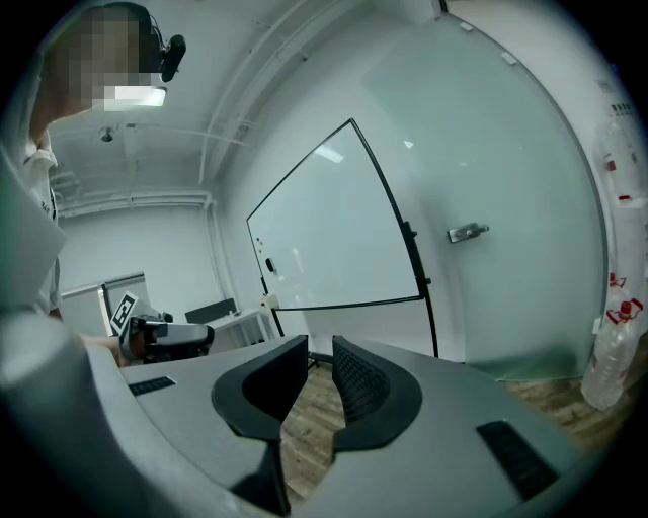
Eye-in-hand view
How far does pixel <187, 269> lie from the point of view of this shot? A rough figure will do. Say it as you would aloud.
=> two hundred three centimetres
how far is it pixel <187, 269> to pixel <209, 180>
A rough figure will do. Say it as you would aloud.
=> one hundred eighty-four centimetres
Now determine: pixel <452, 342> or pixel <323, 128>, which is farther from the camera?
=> pixel <323, 128>
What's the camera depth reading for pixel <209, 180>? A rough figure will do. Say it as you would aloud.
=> two hundred fifty centimetres
